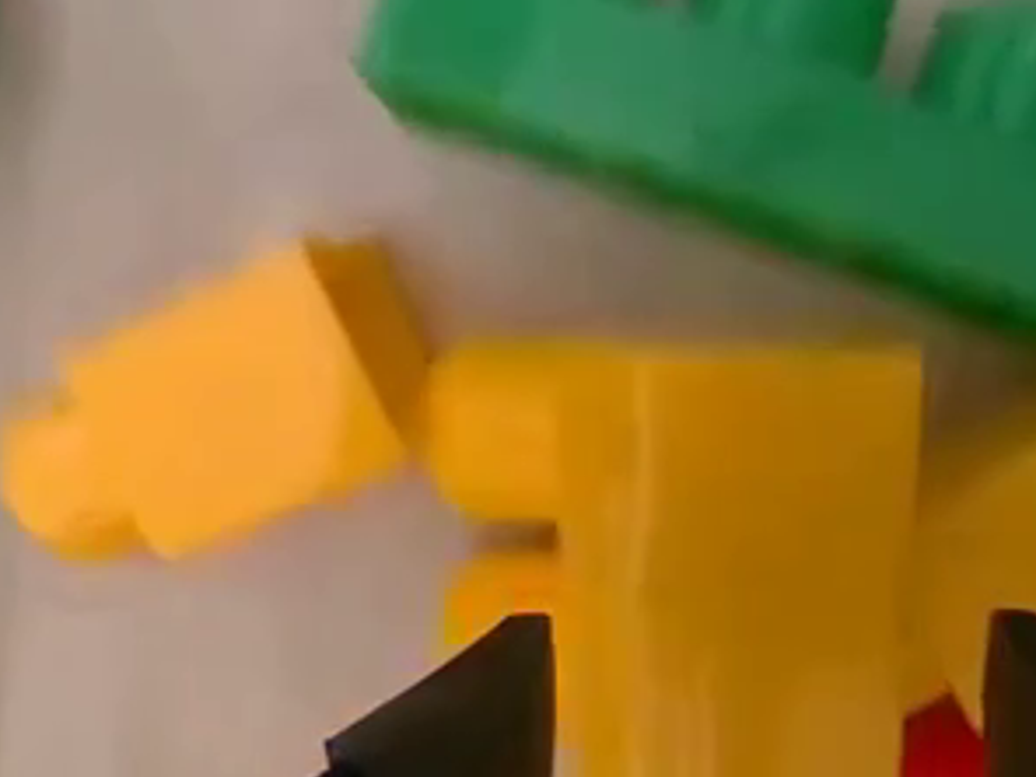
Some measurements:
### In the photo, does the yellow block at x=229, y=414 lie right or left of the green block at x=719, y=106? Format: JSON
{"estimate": "left"}

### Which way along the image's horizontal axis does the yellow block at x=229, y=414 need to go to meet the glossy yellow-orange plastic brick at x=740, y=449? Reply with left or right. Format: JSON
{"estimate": "right"}

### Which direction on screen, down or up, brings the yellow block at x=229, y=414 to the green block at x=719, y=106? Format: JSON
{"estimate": "up"}

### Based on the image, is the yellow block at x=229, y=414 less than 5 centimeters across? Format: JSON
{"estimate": true}

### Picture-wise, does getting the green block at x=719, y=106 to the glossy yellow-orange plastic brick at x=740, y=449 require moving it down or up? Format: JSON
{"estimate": "down"}

